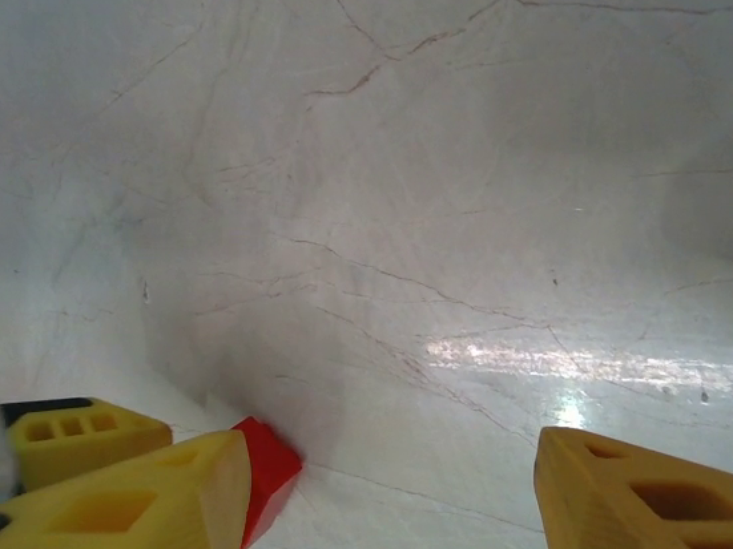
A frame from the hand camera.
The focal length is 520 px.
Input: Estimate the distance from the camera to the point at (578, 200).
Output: 5.1 inches
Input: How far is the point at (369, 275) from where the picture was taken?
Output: 6.8 inches
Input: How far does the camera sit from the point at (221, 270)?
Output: 8.5 inches
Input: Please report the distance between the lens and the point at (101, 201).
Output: 10.0 inches
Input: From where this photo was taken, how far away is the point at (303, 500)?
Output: 9.0 inches
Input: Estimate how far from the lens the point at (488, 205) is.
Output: 5.6 inches
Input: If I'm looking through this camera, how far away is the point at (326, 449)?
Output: 8.3 inches
